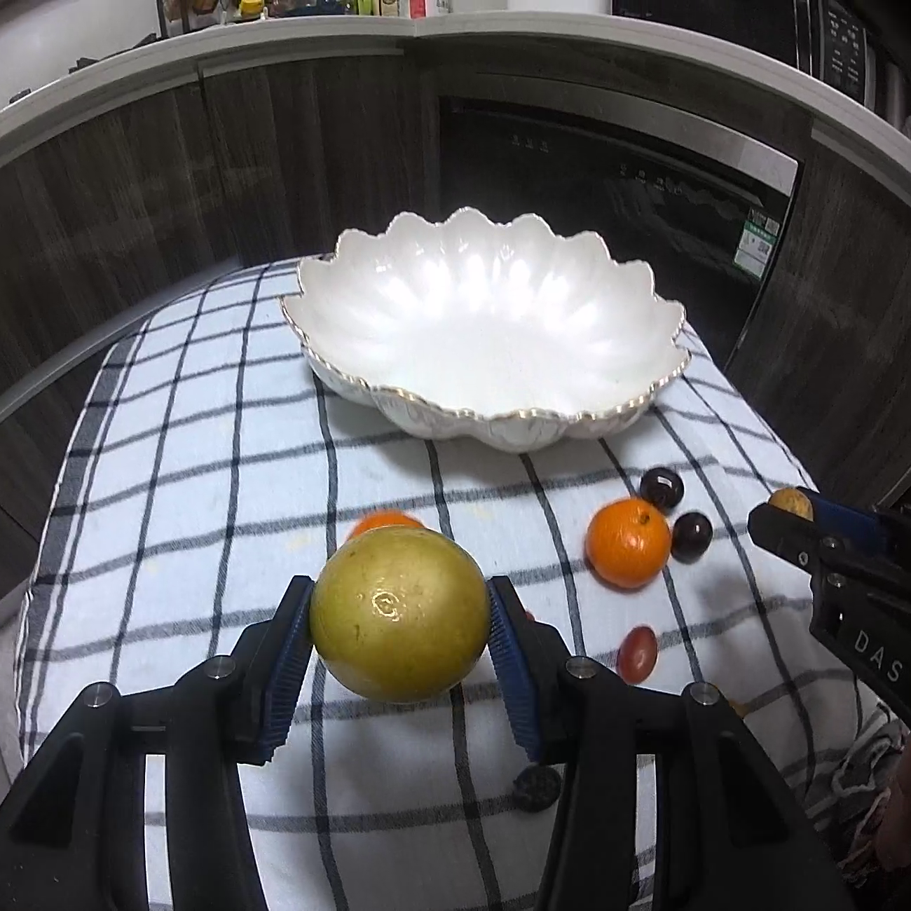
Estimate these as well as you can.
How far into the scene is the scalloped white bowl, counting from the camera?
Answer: Approximately 19.5 centimeters.
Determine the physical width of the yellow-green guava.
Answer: Approximately 4.2 centimeters.
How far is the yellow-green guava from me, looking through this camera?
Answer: Approximately 8.7 centimeters.
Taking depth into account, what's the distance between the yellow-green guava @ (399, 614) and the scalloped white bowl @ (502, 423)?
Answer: Approximately 13.0 centimeters.
